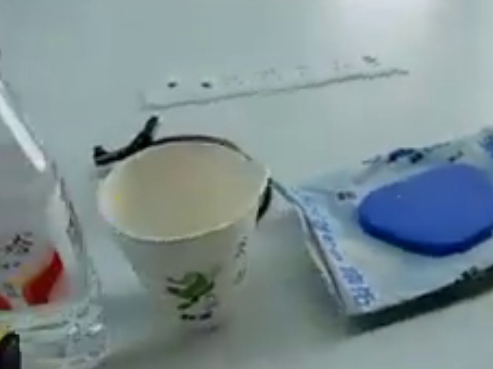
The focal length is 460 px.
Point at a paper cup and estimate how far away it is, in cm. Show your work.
Position in the image: (177, 202)
Edge pixels: (156, 295), (194, 141)
Span in pixels = sqrt((194 - 156)^2 + (295 - 141)^2) = 159 px
True span ≈ 7.6 cm
Distance = focal length * true span / span in pixels = 460 * 7.6 / 159 = 22.0 cm
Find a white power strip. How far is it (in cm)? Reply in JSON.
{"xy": [274, 81], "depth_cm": 46.5}
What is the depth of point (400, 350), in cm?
21.7
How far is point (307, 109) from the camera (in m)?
0.419
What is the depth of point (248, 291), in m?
0.248
